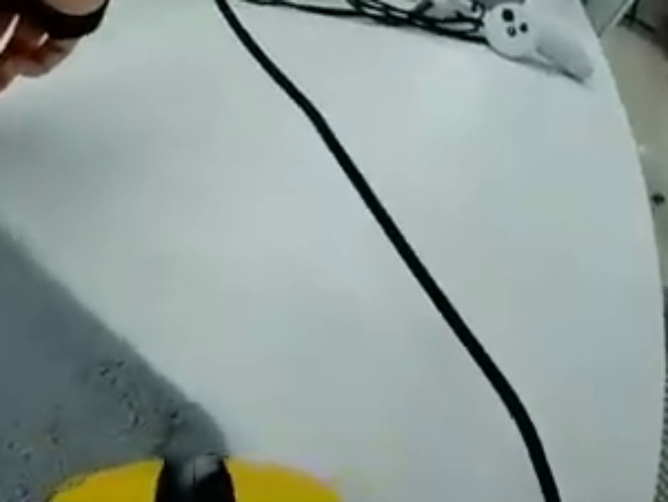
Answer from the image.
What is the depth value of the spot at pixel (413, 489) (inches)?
5.1 in
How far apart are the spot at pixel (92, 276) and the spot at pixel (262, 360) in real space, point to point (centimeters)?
7.4 cm
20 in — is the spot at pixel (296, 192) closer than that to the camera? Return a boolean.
true
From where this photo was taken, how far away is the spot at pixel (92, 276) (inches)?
6.4 in
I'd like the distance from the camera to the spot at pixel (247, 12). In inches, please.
17.2 in
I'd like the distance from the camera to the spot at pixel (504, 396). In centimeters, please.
15.9 cm
